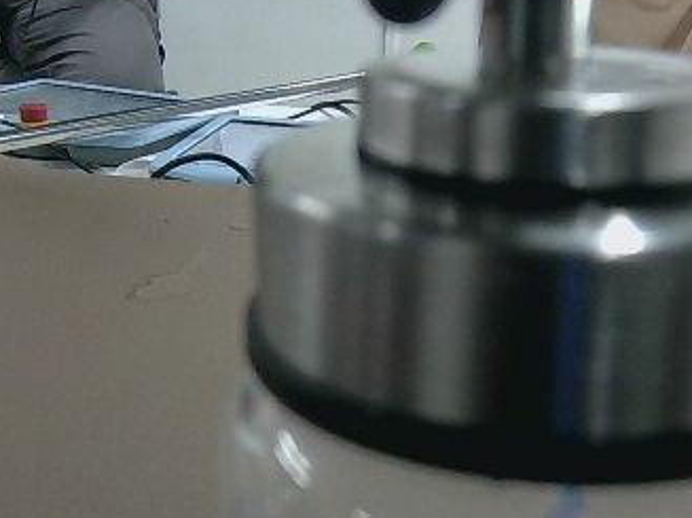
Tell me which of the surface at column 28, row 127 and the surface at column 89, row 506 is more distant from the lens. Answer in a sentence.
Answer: The farther one is the surface at column 28, row 127.
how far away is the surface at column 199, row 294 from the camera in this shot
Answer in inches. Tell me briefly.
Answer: Roughly 18.6 inches.
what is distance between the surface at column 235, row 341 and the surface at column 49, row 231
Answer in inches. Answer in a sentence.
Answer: The distance is about 6.8 inches.
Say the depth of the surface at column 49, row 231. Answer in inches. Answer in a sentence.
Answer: The surface at column 49, row 231 sits about 21.6 inches away.
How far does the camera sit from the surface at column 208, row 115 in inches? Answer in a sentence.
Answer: I'd estimate 43.4 inches.
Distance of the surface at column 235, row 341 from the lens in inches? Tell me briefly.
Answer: 16.9 inches, roughly.
